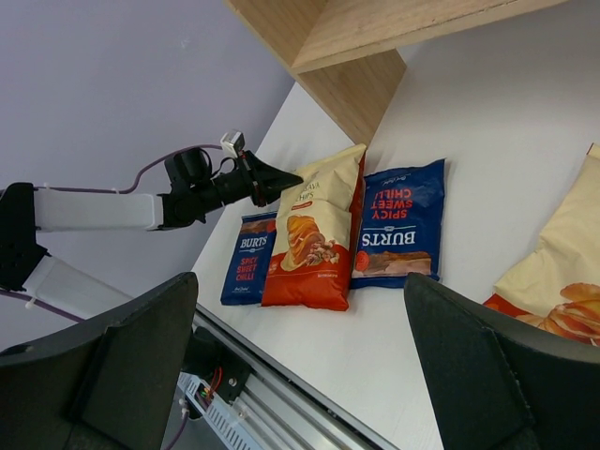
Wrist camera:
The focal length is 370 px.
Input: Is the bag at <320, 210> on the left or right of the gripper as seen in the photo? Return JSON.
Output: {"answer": "right"}
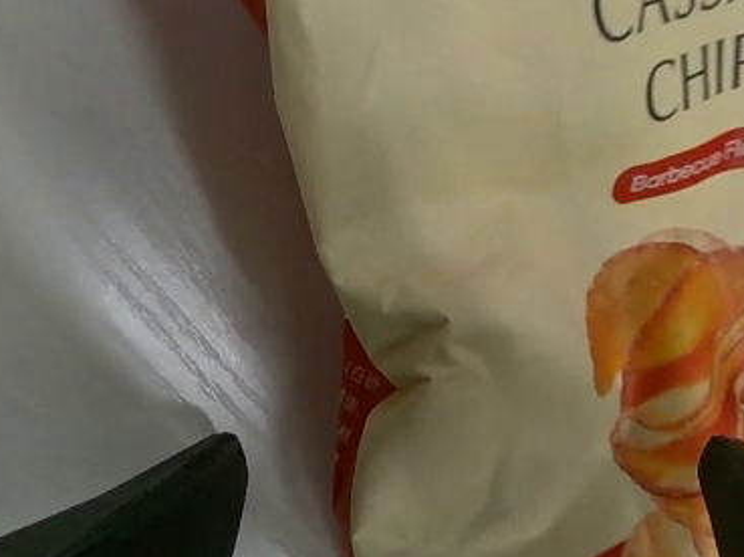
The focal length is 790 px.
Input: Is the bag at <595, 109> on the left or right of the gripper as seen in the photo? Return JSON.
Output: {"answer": "right"}
